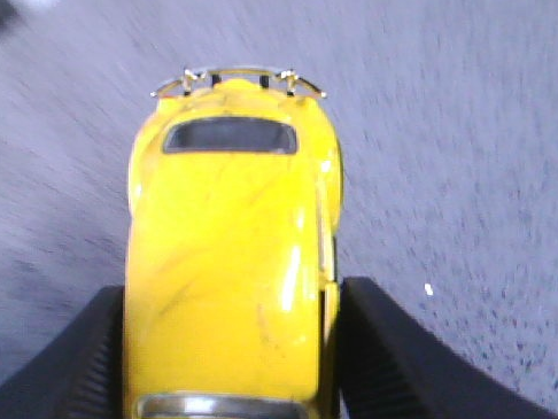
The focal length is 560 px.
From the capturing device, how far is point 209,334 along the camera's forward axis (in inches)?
3.63

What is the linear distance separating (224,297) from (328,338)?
0.022 metres

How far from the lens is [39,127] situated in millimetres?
374

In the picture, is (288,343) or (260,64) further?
(260,64)

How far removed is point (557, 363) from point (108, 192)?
259 mm

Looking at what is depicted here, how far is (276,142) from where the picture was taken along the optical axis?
0.103 meters

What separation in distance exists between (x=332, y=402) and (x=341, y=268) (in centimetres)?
20.9

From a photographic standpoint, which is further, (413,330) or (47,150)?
(47,150)

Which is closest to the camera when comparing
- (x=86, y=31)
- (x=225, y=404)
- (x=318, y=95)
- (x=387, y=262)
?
(x=225, y=404)

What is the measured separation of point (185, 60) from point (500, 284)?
0.240 meters

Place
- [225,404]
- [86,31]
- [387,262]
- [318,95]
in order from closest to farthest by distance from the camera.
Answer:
1. [225,404]
2. [387,262]
3. [318,95]
4. [86,31]

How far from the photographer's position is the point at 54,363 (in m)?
0.084

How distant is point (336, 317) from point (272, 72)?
26.1 centimetres

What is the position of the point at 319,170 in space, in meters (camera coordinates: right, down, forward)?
(0.008, -0.007, 0.107)

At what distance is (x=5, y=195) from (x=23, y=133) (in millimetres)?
46

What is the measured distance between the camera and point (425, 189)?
316 millimetres

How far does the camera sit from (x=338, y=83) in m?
0.353

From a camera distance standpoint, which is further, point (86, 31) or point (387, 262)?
point (86, 31)

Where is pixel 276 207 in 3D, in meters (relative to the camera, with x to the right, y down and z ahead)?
(-0.001, 0.000, 0.098)

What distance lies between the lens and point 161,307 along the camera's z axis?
94mm

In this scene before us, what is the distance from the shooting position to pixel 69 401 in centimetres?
7.6

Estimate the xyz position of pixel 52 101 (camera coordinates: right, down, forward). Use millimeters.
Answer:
(-157, -75, 381)

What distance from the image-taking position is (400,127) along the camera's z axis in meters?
0.333
